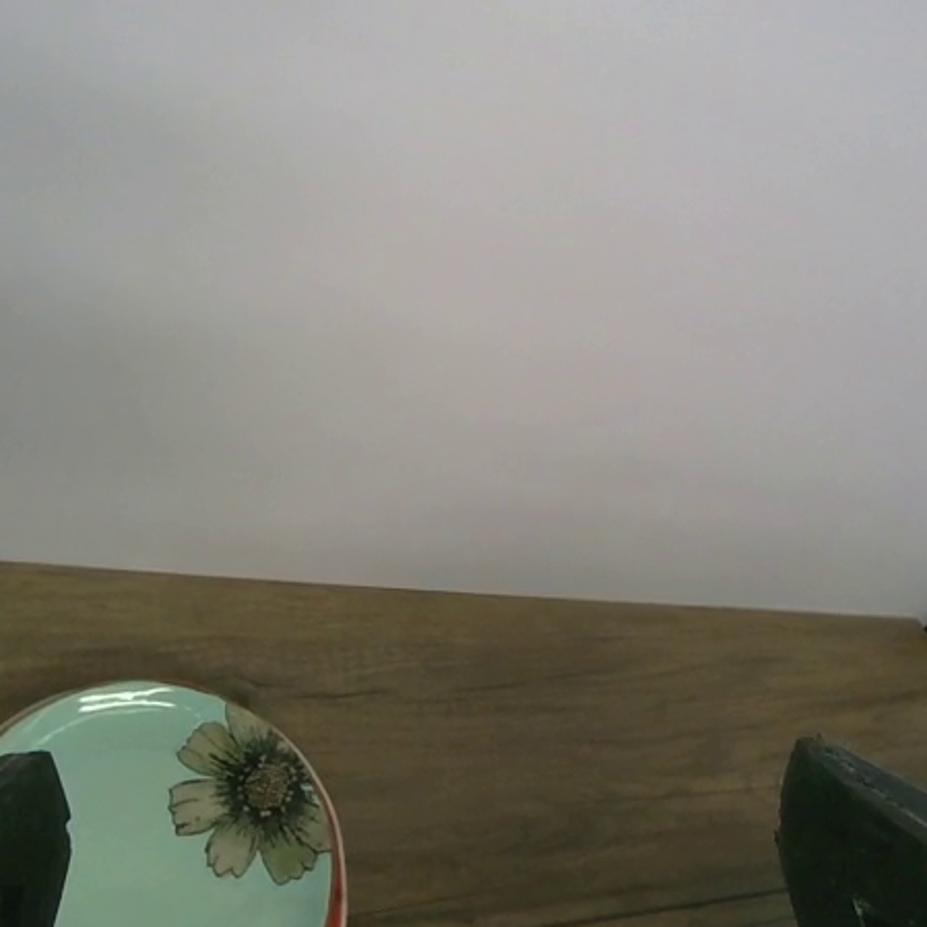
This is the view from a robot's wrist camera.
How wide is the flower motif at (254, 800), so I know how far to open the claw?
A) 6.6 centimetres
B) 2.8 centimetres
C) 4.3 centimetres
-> A) 6.6 centimetres
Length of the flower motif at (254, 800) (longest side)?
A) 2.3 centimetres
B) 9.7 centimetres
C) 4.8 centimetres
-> B) 9.7 centimetres
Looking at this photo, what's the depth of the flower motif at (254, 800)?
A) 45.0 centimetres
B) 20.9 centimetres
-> A) 45.0 centimetres
